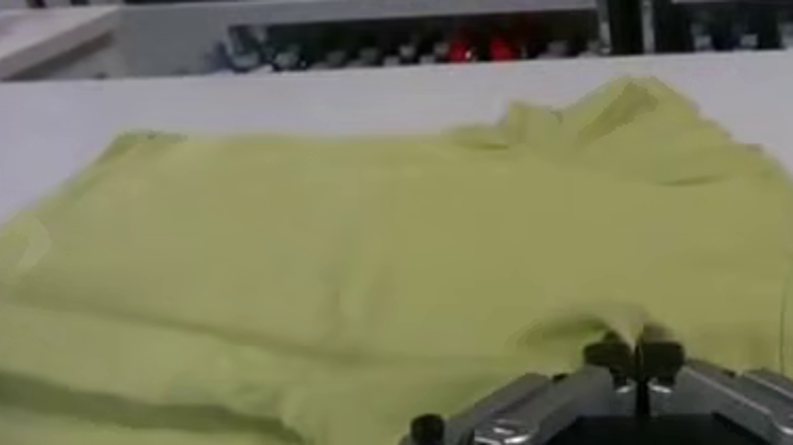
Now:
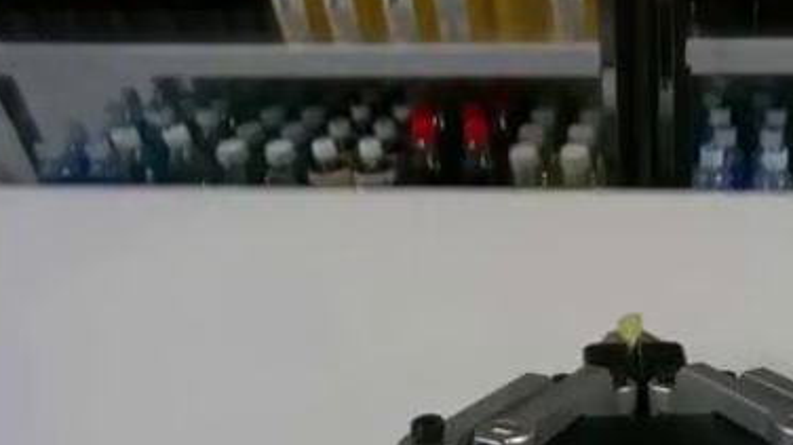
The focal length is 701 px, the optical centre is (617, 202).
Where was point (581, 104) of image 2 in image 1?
[587, 37]
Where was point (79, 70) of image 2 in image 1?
[189, 22]
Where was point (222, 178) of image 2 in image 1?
hidden
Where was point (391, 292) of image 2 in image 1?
[449, 110]
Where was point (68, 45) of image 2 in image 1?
[180, 2]
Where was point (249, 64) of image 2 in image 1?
[322, 11]
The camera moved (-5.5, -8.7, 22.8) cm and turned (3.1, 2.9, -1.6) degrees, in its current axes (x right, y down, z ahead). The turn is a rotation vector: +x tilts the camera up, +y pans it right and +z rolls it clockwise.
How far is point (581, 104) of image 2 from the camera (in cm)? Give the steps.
Match in image 1: (587, 37)
Lens distortion: small
Corrected for the turn = (587, 37) rotated by (-3.1, -2.9, 1.6) degrees = (556, 75)
Disparity in y = 75 - 104 = -29 px
Pixels from centre = 75 - 202 = -127 px
Depth = (focal length · move down - pixels from centre · move ahead) / disparity = (701 · (-8.7) - (-127) · 22.8) / (-29) = (-6098.7 - (-2895.6)) / (-29) = -3203.1 / (-29) = 110.5 cm
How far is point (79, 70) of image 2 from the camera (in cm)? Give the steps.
Match in image 1: (189, 22)
Lens distortion: small
Corrected for the turn = (189, 22) rotated by (-3.1, -2.9, 1.6) degrees = (150, 44)
Disparity in x = 150 - 79 = 71 px
Pixels from centre = 150 - 617 = -467 px
Depth = (focal length · move right - pixels from centre · move ahead) / disparity = (701 · (-5.5) - (-467) · 22.8) / 71 = (-3855.5 - (-10647.6)) / 71 = 6792.1 / 71 = 95.7 cm
